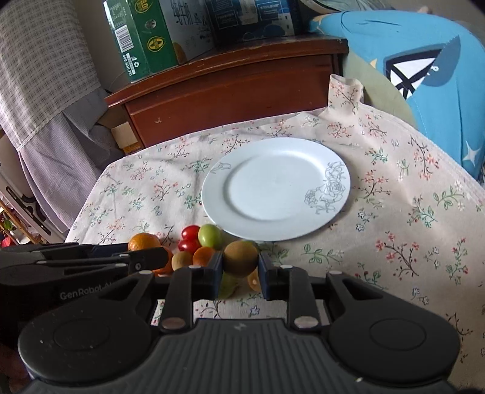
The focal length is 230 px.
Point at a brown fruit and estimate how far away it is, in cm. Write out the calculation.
Location: (239, 262)
Edges: (239, 277), (241, 240)
Size in the image = √((241 - 239)² + (277 - 240)²) = 37 px
True size ≈ 2.4 cm
Depth = focal length × true size / size in the image = 230 × 2.4 / 37 = 14.9 cm
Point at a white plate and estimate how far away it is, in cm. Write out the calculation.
Location: (273, 189)
Edges: (202, 201), (349, 177)
Size in the image = √((349 - 202)² + (201 - 177)²) = 149 px
True size ≈ 19.9 cm
Depth = focal length × true size / size in the image = 230 × 19.9 / 149 = 30.7 cm
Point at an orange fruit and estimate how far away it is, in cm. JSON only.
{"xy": [202, 255], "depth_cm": 22.2}
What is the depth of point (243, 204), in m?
0.29
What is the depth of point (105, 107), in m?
0.59
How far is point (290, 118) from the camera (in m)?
0.43
